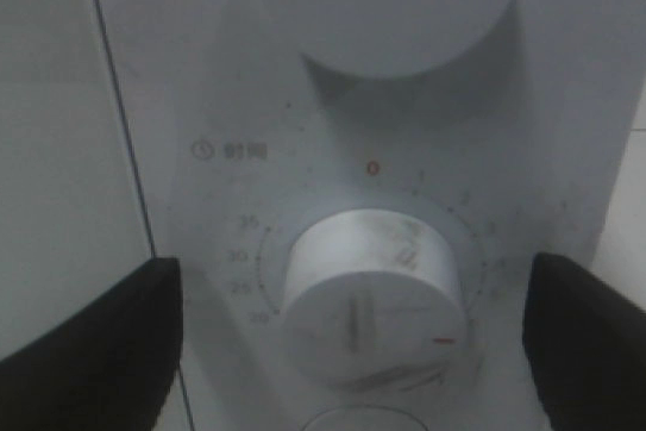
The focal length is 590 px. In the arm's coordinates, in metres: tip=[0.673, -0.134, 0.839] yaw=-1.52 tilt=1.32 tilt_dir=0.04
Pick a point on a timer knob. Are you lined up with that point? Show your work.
Timer knob: at (372, 305)
Spot straight below the gripper: (354, 298)
Gap right in the picture ≈ 0.003 m
Gap up in the picture ≈ -0.006 m
Picture right, in the arm's axes = (cos(yaw), sin(yaw)) = (cos(-1.52), sin(-1.52)) = (0.051, -0.999)
Picture up, in the arm's axes = (-sin(yaw), cos(yaw)) = (0.999, 0.051)
Move = gap right × picture right + gap up × picture up = 0.003 × (0.051, -0.999) + (-0.006) × (0.999, 0.051) = (-0.006, -0.003) m
New position = tip + move = (0.673, -0.134) + (-0.006, -0.003) = (0.667, -0.137) m
Length of the move = √((-0.006)² + (-0.003)²) = 0.007 m
Lined up (within 0.02 m)? 0.007 < 0.02, so yes
